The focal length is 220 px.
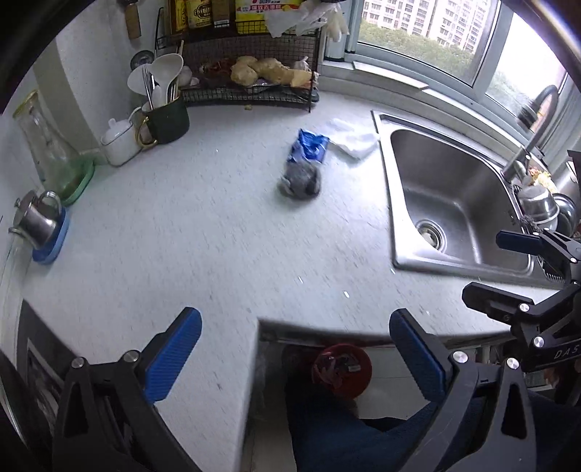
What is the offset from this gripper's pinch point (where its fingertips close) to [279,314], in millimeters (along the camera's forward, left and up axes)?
(103, 16, -41)

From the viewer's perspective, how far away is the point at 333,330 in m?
0.227

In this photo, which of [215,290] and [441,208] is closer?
[215,290]

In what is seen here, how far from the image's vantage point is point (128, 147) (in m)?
0.319

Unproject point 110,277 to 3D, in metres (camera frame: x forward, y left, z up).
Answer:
(0.232, 0.260, -0.046)

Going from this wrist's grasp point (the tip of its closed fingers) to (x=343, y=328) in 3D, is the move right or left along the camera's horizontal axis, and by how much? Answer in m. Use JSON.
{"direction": "right", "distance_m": 0.054}

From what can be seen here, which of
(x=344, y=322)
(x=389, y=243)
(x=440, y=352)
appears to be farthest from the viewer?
(x=389, y=243)

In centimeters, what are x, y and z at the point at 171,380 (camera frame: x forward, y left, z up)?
(7.2, 5.3, -5.8)

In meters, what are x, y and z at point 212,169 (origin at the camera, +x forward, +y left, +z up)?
(0.338, 0.137, 0.127)

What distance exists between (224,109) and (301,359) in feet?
3.077

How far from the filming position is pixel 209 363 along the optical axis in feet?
0.652

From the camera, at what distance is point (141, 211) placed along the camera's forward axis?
289 mm

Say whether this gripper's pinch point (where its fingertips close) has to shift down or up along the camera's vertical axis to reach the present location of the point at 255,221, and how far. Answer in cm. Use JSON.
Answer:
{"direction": "up", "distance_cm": 6.5}

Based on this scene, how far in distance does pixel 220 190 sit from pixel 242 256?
11.8 cm

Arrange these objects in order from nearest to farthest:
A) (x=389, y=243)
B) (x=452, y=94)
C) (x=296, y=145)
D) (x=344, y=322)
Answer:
1. (x=344, y=322)
2. (x=389, y=243)
3. (x=296, y=145)
4. (x=452, y=94)

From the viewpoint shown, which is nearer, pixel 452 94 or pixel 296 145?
pixel 296 145

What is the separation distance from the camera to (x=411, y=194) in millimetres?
595

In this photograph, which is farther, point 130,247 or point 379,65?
point 379,65

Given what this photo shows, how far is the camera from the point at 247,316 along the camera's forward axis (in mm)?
229

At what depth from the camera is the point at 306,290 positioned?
0.248 m

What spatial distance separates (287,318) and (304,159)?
227 millimetres

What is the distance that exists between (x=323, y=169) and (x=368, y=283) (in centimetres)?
19.7

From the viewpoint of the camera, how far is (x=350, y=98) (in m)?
0.507

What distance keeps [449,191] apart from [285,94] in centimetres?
56.5

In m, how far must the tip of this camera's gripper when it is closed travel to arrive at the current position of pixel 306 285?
0.122

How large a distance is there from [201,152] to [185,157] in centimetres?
3.2

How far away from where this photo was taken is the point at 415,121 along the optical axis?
486 mm
